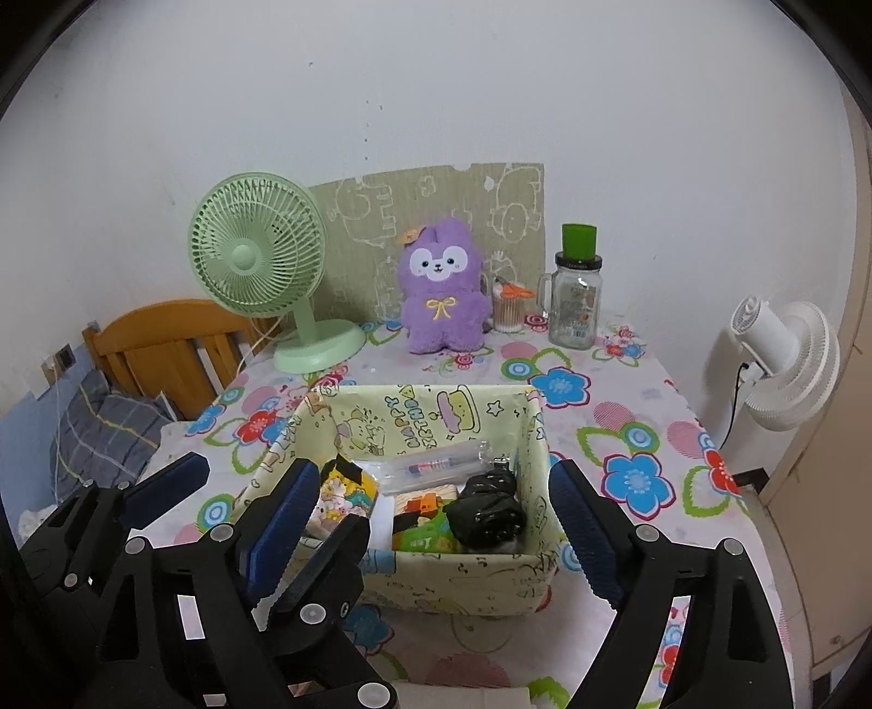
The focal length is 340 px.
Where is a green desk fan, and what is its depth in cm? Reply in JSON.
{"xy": [259, 262], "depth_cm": 37.6}
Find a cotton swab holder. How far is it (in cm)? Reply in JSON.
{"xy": [510, 311], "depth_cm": 53.3}
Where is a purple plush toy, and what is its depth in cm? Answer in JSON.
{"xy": [442, 292], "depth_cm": 48.7}
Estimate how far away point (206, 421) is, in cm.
42.4
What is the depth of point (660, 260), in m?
0.517
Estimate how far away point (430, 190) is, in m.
0.514
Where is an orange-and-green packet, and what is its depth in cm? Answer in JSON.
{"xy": [423, 518], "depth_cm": 23.7}
